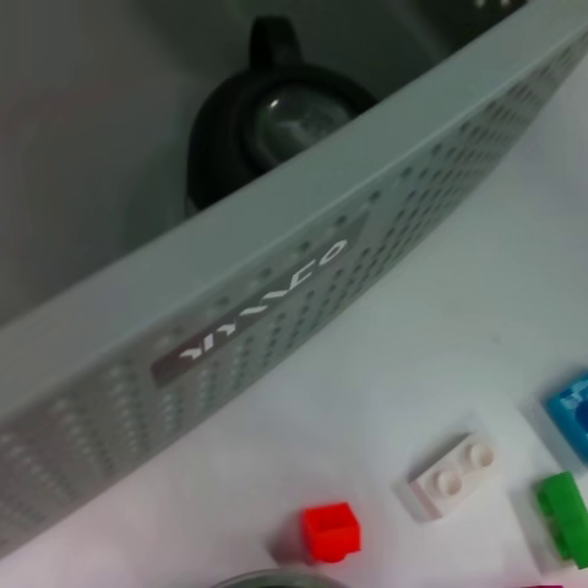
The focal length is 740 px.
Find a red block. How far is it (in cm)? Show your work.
Location: (332, 532)
Opposite edges: (328, 506), (338, 562)
Apparent span = √((338 − 328)² + (562 − 506)²) = 57 px
True span ≈ 1.8 cm
Depth = focal length × true span / apparent span = 740 × 1.8 / 57 = 23.4 cm
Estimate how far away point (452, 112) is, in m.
0.125
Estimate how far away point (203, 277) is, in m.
0.103
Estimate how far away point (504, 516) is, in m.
0.264
